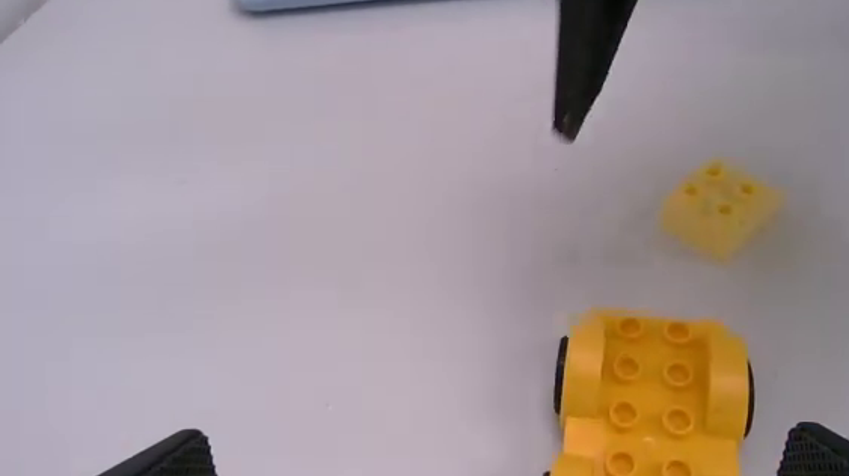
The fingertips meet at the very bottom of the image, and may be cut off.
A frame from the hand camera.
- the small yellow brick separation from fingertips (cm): 17.8
